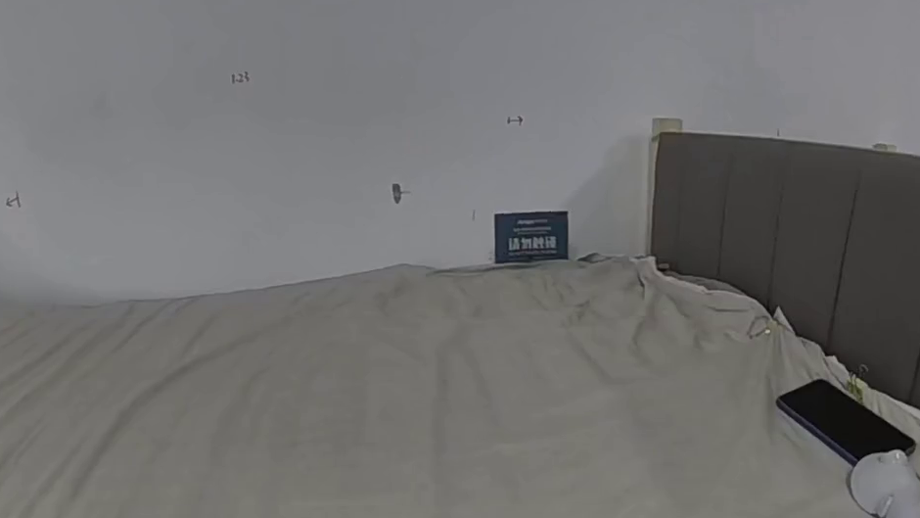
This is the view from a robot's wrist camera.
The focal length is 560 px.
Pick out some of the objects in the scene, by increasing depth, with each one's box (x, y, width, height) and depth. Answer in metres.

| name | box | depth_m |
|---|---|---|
| black smartphone | [777, 380, 138, 84] | 0.562 |
| dark blue sign | [494, 211, 75, 52] | 1.293 |

